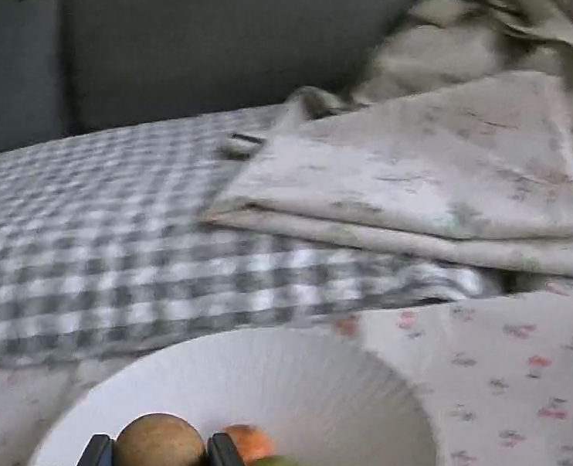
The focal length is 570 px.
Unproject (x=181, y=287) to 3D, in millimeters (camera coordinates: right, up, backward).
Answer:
(-78, -40, -426)

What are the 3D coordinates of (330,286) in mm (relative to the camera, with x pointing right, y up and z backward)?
(32, -37, -408)

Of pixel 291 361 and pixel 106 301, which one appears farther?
pixel 106 301

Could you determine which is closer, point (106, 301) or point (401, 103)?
point (106, 301)

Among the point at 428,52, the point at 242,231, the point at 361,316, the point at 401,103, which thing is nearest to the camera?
the point at 361,316

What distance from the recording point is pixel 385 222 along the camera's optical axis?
1.406 feet

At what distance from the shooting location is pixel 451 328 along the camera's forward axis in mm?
363

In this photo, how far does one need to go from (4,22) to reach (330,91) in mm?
577

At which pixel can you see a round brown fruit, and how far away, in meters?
(161, 464), 0.117 meters

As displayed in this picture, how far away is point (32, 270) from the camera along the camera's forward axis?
0.454 metres

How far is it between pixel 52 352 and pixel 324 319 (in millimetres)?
211

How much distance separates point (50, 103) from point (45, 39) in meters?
0.116

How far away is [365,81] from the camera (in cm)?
68.0

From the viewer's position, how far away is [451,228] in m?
0.418

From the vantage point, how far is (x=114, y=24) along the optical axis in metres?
0.864

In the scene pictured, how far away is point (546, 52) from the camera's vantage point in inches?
19.60

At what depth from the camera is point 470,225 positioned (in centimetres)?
41.6

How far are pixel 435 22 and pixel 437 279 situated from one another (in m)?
0.446
